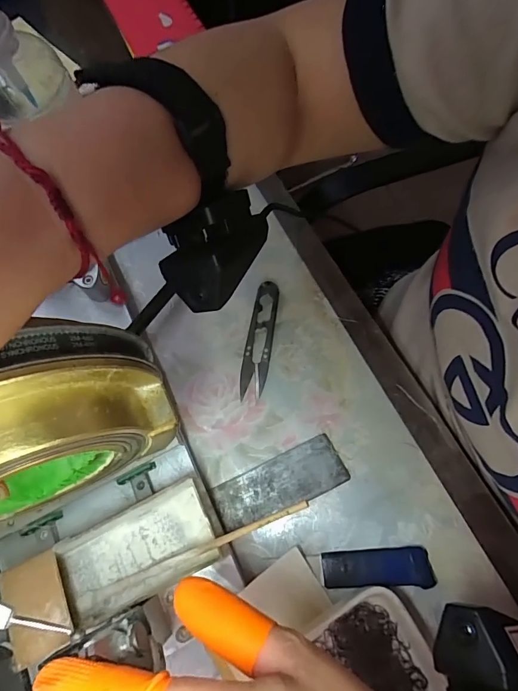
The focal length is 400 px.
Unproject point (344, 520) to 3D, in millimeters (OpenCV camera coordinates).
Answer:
(62, 126, 289)

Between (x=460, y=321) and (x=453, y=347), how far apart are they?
22 millimetres

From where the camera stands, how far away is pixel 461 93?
0.193m

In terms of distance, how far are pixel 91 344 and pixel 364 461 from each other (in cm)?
22.4

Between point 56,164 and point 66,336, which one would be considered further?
point 66,336

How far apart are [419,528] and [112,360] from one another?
24.9 cm

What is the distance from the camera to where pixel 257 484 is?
299 millimetres

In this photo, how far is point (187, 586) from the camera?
16.9cm

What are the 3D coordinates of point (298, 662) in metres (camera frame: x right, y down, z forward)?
(0.014, 0.111, 0.139)

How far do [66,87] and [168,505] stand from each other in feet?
1.081

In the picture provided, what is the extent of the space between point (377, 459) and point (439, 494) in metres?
0.049

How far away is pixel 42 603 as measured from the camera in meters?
0.228

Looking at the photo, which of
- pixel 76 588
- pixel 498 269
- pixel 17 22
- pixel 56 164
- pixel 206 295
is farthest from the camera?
pixel 17 22

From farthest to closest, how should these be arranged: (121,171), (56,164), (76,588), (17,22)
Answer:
(17,22) → (76,588) → (121,171) → (56,164)

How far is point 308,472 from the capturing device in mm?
297

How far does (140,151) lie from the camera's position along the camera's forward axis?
15.2cm

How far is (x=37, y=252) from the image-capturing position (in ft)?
0.381

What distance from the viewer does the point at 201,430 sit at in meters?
0.317

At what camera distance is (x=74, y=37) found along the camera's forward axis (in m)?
0.484

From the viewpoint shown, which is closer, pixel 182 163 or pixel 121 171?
pixel 121 171

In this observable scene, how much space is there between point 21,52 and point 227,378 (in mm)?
300

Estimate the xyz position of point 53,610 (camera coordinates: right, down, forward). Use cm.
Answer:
(-11.6, 15.0, 22.6)

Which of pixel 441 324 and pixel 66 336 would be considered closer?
pixel 66 336
